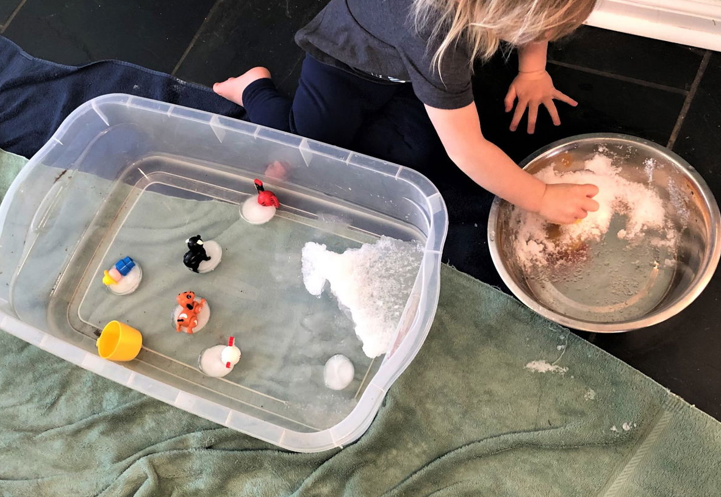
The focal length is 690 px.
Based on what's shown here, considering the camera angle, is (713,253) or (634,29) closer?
(713,253)

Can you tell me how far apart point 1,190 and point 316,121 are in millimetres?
588

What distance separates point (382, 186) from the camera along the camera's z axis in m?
1.06

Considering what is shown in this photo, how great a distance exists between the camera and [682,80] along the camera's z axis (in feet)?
3.81

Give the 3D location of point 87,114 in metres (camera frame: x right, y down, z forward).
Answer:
(-0.44, -0.22, 1.11)

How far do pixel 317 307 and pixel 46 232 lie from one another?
457mm

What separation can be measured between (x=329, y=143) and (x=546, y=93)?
356 mm

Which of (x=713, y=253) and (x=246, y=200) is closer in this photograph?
(x=713, y=253)

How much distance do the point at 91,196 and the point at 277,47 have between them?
441mm

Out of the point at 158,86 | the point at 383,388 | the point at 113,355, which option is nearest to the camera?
the point at 383,388

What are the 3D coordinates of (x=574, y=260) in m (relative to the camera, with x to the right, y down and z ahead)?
(0.31, 0.02, 1.02)

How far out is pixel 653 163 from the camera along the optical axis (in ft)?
3.37

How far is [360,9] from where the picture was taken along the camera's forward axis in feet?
3.02

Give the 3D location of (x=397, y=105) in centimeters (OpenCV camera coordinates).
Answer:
(6, -23, 112)

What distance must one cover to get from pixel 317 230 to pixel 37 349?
495mm

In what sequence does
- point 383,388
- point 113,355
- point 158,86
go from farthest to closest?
point 158,86 → point 113,355 → point 383,388

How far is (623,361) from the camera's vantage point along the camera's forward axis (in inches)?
39.1

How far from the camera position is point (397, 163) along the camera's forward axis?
1.13 meters

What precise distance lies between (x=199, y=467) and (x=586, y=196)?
674 millimetres

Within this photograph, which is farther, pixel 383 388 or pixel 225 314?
pixel 225 314

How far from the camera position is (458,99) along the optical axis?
863mm

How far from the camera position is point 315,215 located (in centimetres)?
115

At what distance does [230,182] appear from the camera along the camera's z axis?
119 cm
